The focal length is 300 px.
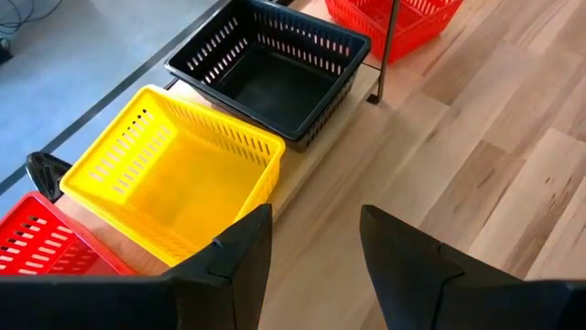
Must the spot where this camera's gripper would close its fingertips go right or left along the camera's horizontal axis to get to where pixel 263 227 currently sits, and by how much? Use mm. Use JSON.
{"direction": "left", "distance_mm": 19}

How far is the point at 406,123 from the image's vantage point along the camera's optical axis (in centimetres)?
32.5

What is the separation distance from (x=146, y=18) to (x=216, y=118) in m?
2.180

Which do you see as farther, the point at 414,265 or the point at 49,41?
the point at 49,41

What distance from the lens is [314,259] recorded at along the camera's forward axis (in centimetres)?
27.9

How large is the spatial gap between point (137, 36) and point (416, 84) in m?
2.086

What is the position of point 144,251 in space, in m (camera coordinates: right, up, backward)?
(-0.144, -0.080, -0.281)

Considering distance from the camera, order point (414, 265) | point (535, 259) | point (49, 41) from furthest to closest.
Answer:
1. point (49, 41)
2. point (535, 259)
3. point (414, 265)

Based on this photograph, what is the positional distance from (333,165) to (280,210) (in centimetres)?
8.5

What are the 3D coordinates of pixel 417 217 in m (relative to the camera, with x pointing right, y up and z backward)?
(0.115, -0.047, -0.280)

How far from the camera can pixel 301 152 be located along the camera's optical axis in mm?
279

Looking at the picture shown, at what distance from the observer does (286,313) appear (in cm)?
26.4

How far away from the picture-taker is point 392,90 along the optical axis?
0.347 m

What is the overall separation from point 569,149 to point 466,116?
0.310 ft

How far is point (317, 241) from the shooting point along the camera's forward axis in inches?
11.27

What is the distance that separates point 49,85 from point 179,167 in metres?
2.148

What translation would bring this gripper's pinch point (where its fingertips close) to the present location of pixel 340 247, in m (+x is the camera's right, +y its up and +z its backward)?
(0.032, -0.056, -0.170)

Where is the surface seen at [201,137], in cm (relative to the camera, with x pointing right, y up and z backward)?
(-9.8, 3.1, -31.2)

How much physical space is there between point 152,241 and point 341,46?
0.232 metres

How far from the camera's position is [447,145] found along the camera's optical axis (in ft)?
1.001

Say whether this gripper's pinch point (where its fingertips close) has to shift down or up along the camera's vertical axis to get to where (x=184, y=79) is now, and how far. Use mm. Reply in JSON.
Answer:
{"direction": "up", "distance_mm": 102}

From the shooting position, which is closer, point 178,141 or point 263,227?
point 263,227

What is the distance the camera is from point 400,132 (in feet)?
1.053

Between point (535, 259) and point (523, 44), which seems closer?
point (535, 259)

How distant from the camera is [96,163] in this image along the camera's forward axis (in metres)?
0.269

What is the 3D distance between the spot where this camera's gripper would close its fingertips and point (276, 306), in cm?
19.3

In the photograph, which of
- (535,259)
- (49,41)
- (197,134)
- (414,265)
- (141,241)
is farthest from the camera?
(49,41)
